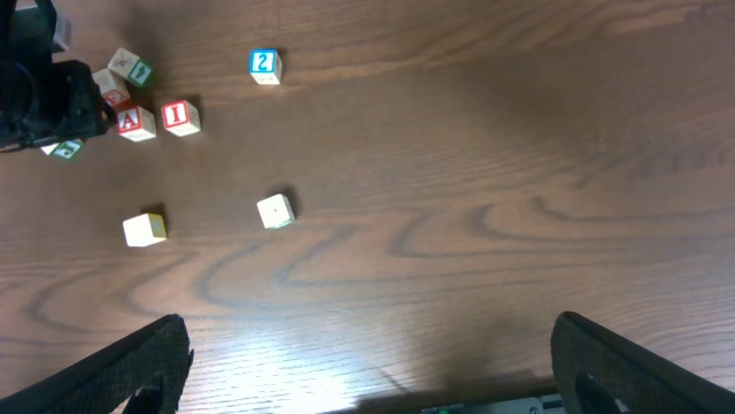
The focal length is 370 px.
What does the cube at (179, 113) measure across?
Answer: 0.040 meters.
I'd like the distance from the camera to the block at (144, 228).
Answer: 0.421 meters.
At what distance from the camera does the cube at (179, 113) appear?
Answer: 0.436 meters.
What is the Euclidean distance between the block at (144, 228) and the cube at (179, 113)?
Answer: 0.139 meters.
